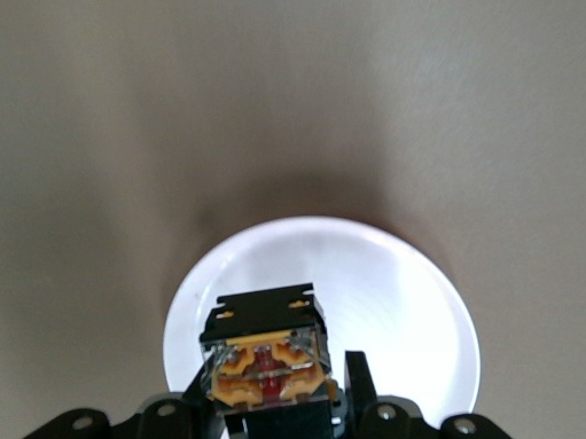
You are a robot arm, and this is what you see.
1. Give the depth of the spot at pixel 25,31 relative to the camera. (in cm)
Around 25.9 centimetres.
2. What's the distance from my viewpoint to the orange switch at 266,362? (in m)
Around 0.128 metres.
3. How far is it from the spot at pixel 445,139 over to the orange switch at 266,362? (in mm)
Around 165 millimetres.
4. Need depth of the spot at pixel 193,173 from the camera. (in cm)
Around 26.4 centimetres.
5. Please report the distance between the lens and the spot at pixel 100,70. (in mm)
Around 258 millimetres.
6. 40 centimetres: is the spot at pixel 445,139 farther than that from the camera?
No.
